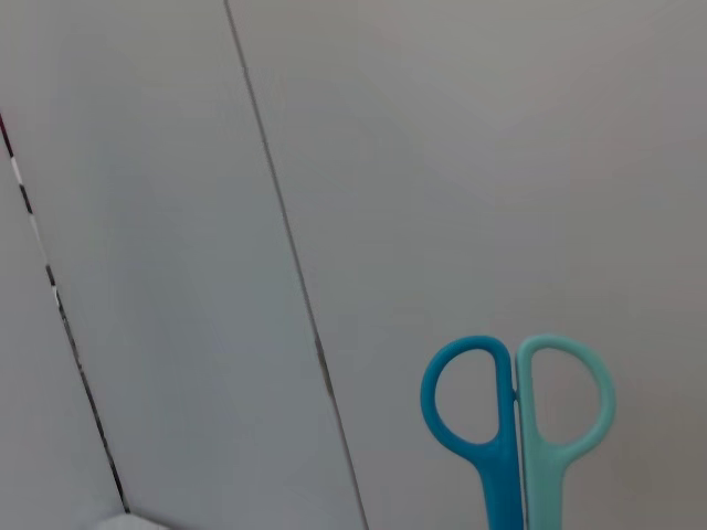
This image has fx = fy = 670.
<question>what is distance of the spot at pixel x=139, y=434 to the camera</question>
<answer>694 mm, roughly.</answer>
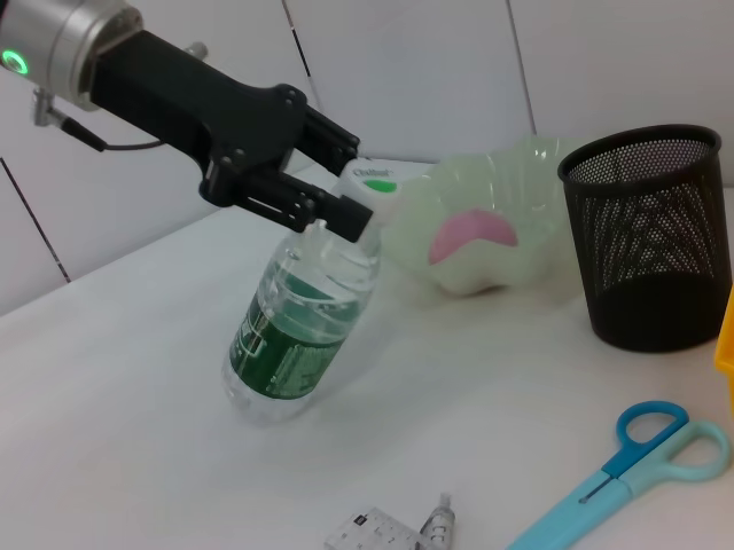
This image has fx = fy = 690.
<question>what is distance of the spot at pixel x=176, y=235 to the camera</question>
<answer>893 mm, roughly.</answer>
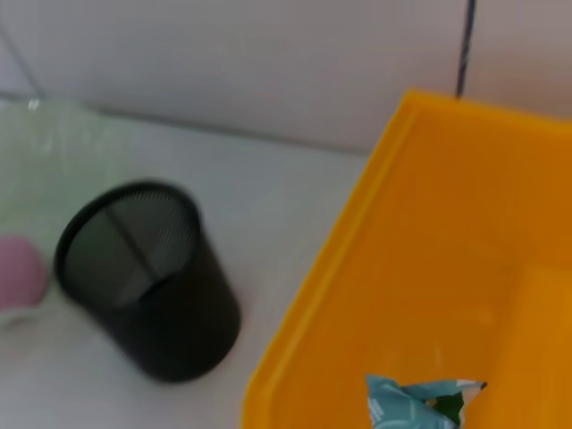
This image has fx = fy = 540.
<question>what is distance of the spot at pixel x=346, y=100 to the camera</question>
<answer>425 mm, roughly.</answer>
